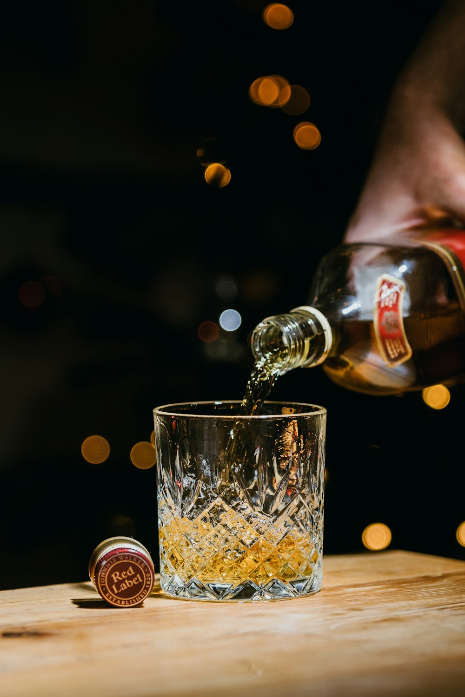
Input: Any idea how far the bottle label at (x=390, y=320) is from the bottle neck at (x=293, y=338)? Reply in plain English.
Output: I'd say 6.8 cm.
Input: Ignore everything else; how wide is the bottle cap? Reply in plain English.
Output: Just about 3.2 cm.
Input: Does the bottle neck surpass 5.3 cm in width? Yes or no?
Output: no
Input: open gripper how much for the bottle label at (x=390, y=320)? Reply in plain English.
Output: About 1.6 cm, judging by the image.
